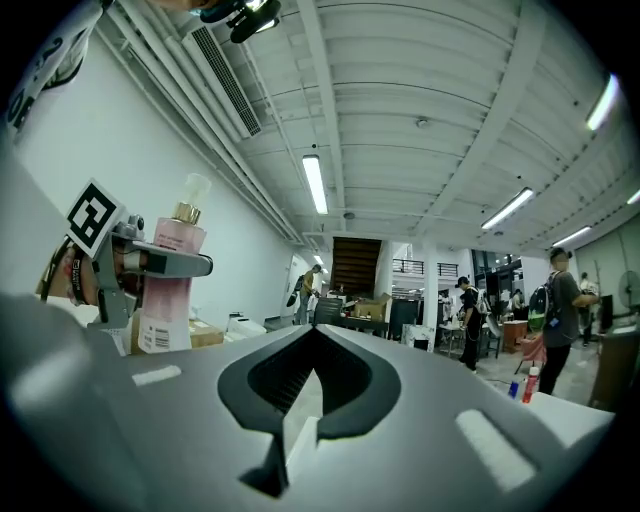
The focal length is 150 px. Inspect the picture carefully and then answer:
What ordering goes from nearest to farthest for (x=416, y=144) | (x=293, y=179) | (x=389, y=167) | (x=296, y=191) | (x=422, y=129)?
(x=422, y=129) < (x=416, y=144) < (x=389, y=167) < (x=293, y=179) < (x=296, y=191)

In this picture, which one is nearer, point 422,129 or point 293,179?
point 422,129

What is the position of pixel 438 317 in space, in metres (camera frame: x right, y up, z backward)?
(2.602, -1.397, -2.649)

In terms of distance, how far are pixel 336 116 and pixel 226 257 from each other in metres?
2.289

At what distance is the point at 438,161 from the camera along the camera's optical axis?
4.637ft

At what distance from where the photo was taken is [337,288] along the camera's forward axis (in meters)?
4.376

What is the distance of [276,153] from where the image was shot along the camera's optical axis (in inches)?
69.58

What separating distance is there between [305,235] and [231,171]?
2114 millimetres

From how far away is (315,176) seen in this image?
1.678 metres

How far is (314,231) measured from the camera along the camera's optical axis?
391.4 centimetres

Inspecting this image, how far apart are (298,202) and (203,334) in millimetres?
2557

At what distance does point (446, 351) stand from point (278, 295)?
408.2 cm

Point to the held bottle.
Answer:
(166, 302)

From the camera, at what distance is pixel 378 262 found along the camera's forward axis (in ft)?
12.933

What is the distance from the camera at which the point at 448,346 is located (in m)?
2.402

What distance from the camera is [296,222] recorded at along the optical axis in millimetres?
3681

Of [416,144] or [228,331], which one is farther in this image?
[228,331]

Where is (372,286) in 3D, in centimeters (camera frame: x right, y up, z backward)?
(153.8, -95.2, -415.8)
